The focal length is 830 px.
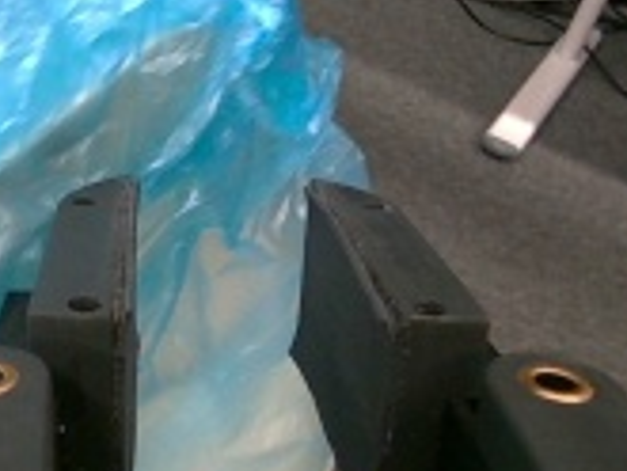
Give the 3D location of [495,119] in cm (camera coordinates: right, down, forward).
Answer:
(33.0, -21.9, 163.3)

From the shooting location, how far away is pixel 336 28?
5.775 feet

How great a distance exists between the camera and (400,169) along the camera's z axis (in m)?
1.492

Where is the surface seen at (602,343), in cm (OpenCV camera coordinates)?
(40.7, 15.5, 130.9)

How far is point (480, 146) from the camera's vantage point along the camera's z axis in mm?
1572

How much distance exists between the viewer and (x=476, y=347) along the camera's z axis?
7.9cm

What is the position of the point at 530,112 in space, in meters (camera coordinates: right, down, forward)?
(0.386, -0.230, 1.612)

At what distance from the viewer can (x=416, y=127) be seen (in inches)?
62.00

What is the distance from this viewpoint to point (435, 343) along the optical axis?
78 millimetres

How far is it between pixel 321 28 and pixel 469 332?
68.11 inches

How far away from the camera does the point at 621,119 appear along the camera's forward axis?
5.567 ft

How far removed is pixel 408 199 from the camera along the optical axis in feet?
4.728

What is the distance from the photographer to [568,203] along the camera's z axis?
1.507 m
